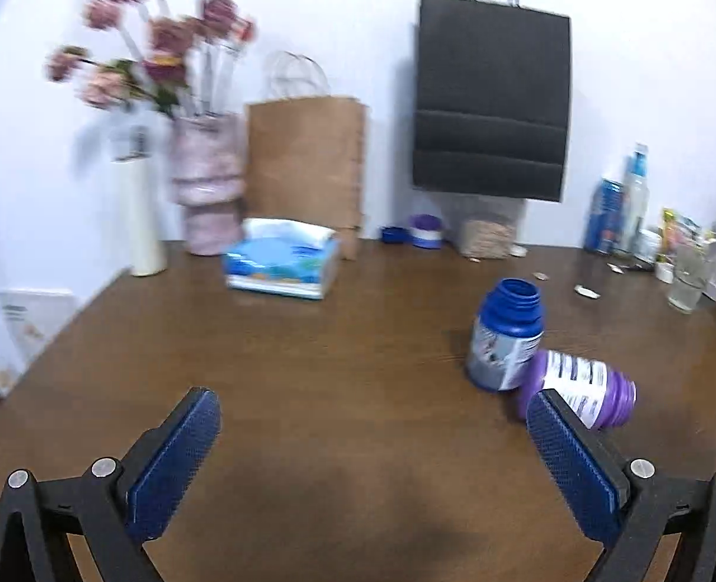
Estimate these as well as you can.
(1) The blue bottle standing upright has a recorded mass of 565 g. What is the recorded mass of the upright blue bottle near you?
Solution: The upright blue bottle has a recorded mass of 565 g.
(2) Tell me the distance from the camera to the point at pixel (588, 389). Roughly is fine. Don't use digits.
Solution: nine inches
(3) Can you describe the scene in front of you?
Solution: I see a brown tabletop against a white wall, with a blue bottle standing and a purple bottle lying on its side near my right finger. Towards the back are a pink vase of flowers, a brown paper bag and a blue pack of tissues. More items, including a blue can and a drinking glass, are grouped at the right.
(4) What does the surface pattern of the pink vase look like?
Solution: It has a mottled, marble-like pattern in pale and darker pinks.
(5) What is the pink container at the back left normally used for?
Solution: Holding flowers
